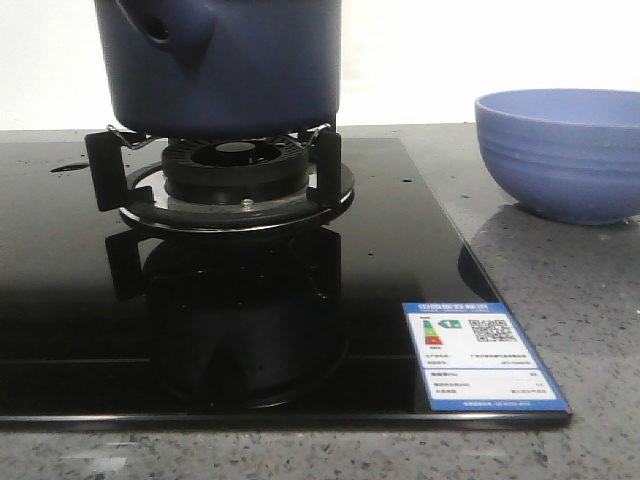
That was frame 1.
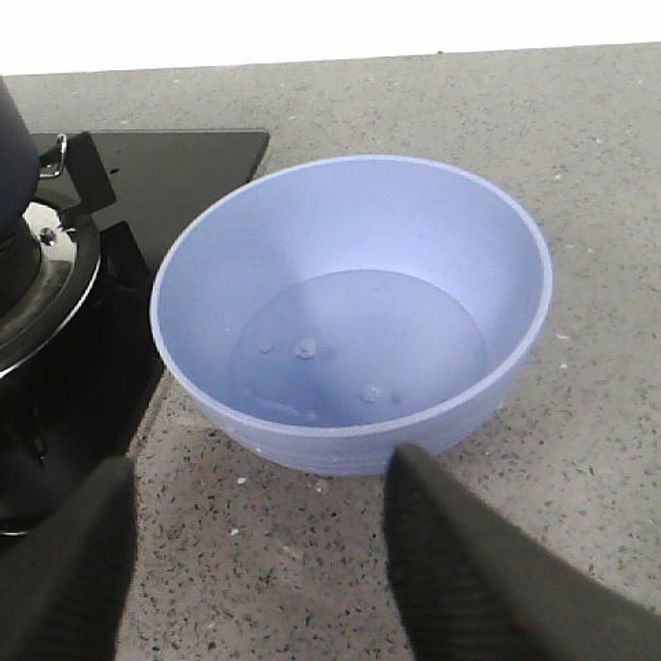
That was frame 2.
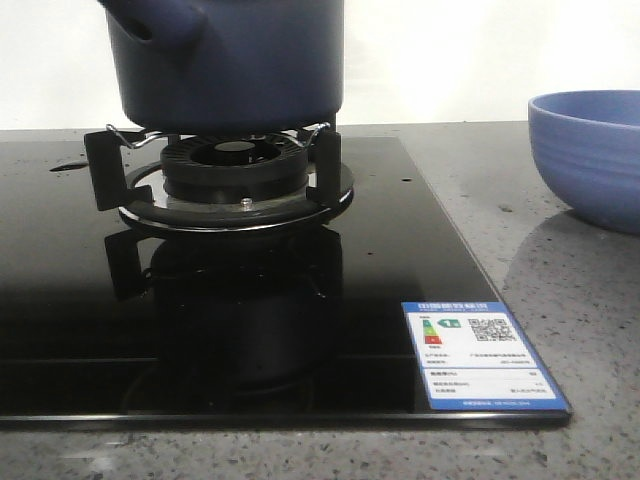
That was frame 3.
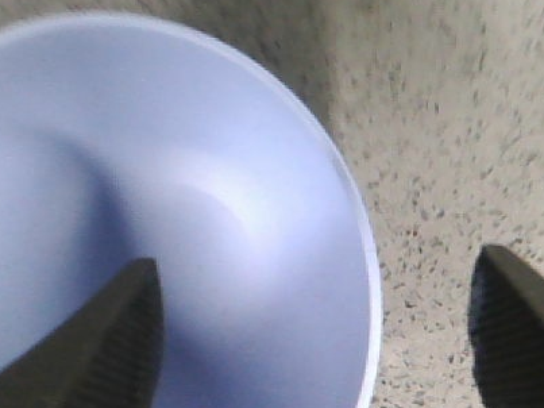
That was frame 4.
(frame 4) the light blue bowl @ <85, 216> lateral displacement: 8.2 cm to the left
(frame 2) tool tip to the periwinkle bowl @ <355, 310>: 20.5 cm
